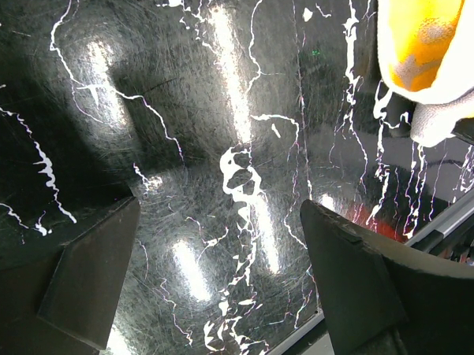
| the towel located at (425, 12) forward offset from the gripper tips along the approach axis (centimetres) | 12.7 |
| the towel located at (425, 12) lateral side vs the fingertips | right |
